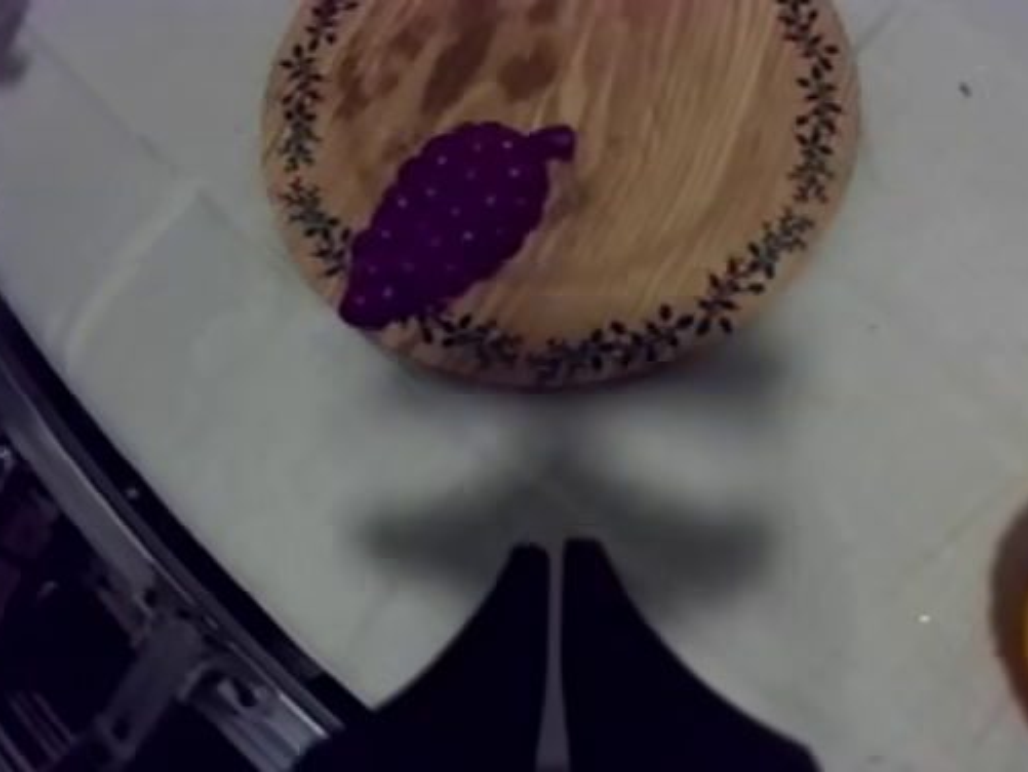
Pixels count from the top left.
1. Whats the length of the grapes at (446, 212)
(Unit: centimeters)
10.4
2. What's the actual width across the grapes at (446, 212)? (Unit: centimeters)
6.2
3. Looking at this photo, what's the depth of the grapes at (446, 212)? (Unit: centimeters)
33.3
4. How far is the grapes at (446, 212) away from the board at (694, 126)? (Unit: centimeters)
13.1
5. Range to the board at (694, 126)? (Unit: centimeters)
37.3
